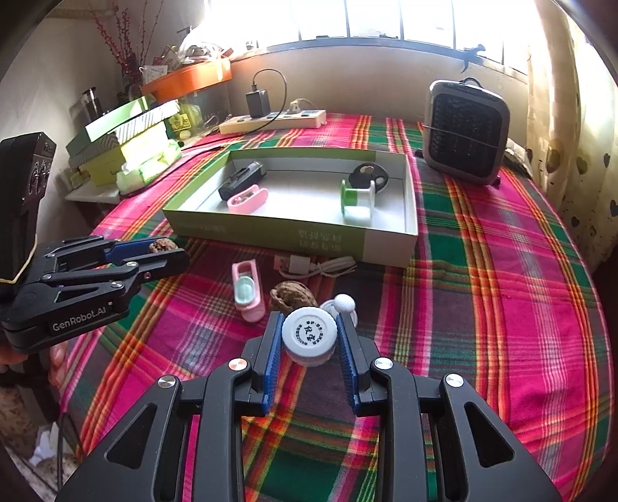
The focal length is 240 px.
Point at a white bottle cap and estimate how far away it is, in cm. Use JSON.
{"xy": [309, 335], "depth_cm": 10.8}
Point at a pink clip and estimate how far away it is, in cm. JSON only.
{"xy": [247, 295], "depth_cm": 14.9}
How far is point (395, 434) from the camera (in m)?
0.047
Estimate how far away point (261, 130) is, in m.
0.468
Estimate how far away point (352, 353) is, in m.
0.085
